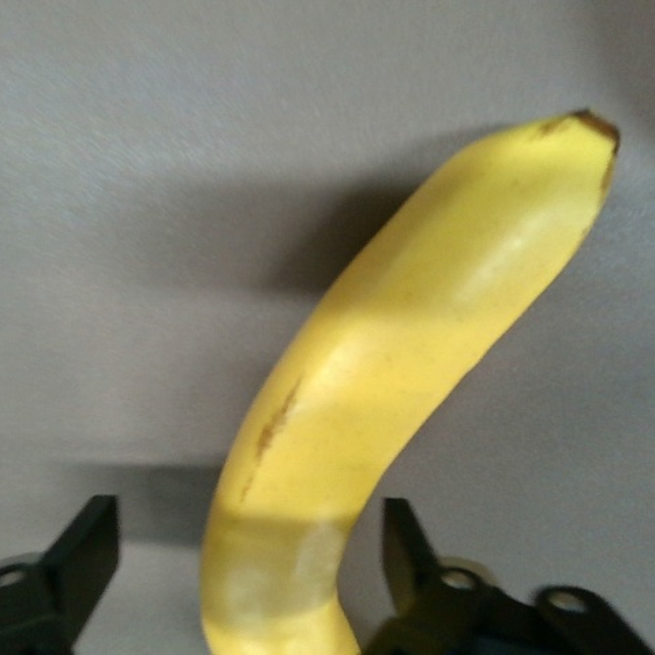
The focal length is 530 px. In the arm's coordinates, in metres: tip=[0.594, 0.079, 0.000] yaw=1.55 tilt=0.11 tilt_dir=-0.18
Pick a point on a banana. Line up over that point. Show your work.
Banana: at (483, 238)
Going straight down, the gripper lands at: (249, 533)
Gap right in the picture ≈ 0.055 m
Gap up in the picture ≈ 0.090 m
Picture right, in the arm's axes = (cos(yaw), sin(yaw)) = (cos(1.55), sin(1.55)) = (0.021, 1.000)
Picture up, in the arm's axes = (-sin(yaw), cos(yaw)) = (-1.000, 0.021)
Move = gap right * picture right + gap up * picture up = 0.055 * (0.021, 1.000) + 0.090 * (-1.000, 0.021) = (-0.089, 0.057) m
Goal = tip + move = (0.594, 0.079) + (-0.089, 0.057) = (0.505, 0.136) m
Length of the move = sqrt((-0.089)^2 + 0.057^2) = 0.106 m
Lined up before moving (within 0.02 m)? 0.106 >= 0.02, so no
